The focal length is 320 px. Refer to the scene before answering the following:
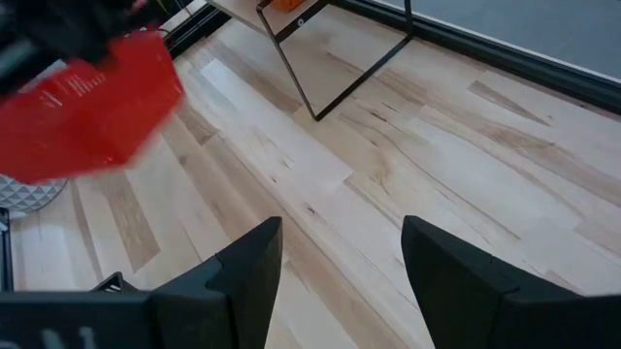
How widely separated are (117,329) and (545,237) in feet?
1.161

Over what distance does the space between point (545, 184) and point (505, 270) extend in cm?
31.5

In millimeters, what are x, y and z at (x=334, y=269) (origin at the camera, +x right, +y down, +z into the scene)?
(22, 100, 342)

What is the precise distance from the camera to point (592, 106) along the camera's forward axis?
340mm

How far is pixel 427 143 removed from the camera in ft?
1.257

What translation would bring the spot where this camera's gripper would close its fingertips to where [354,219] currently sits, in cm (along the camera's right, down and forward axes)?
(3.6, 3.1, 25.4)

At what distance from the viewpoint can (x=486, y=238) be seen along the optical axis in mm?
309

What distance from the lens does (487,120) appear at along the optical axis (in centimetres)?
37.2

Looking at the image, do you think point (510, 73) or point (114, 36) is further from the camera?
point (510, 73)

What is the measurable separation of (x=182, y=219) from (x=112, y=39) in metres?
0.251

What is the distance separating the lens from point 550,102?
0.358 meters

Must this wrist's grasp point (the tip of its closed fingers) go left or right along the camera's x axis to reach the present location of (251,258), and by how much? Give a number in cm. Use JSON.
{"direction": "left", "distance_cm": 2.5}

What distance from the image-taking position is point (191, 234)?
16.96 inches

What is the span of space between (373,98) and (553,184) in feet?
0.781

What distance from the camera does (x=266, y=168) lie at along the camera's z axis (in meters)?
0.448

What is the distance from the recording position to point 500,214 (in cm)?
31.6

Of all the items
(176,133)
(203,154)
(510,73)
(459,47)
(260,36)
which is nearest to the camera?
(510,73)

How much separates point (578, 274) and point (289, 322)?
0.884 ft

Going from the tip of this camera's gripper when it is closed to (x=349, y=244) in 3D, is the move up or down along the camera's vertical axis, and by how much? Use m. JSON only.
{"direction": "down", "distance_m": 0.057}

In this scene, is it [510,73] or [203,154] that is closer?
[510,73]

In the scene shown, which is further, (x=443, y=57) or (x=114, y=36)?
(x=443, y=57)

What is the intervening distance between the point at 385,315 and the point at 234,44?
0.579m

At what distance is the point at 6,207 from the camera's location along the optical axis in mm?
557

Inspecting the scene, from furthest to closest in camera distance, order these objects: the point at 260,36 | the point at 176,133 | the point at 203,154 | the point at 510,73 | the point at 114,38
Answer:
1. the point at 260,36
2. the point at 176,133
3. the point at 203,154
4. the point at 510,73
5. the point at 114,38

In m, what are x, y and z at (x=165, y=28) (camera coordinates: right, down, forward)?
(-0.356, -0.355, 0.751)

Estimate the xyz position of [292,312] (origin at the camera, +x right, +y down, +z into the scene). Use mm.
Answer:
(-23, 144, 332)

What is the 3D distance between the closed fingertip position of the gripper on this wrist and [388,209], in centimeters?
25.9
